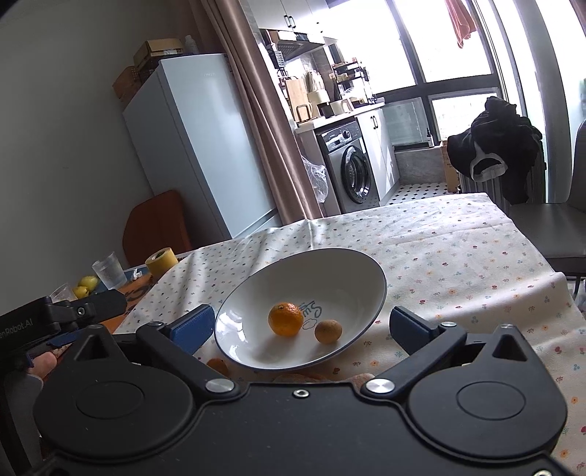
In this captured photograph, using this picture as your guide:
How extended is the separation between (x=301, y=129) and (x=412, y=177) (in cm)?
157.1

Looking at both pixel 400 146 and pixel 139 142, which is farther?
pixel 400 146

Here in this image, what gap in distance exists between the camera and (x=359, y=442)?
40 mm

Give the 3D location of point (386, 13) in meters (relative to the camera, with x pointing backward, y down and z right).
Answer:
(-1.879, -2.239, 0.841)

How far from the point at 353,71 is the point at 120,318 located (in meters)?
2.811

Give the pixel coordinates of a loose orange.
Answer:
[217,365]

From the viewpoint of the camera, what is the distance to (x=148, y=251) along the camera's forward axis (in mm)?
1177

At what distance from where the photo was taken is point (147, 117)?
3.415ft

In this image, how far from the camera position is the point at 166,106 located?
3.063ft

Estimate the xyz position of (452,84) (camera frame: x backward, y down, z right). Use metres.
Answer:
(-1.956, -1.471, 1.428)

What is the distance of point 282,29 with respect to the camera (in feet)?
4.996

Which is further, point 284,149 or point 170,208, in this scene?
point 284,149

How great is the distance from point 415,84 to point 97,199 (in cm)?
274.2

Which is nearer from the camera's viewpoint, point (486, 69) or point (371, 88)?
point (486, 69)

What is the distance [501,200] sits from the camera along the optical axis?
95.1 centimetres

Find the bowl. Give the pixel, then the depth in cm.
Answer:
(366,263), 32.2 cm

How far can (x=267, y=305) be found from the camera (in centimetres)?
35.6

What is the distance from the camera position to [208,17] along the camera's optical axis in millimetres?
1014

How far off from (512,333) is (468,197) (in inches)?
18.79
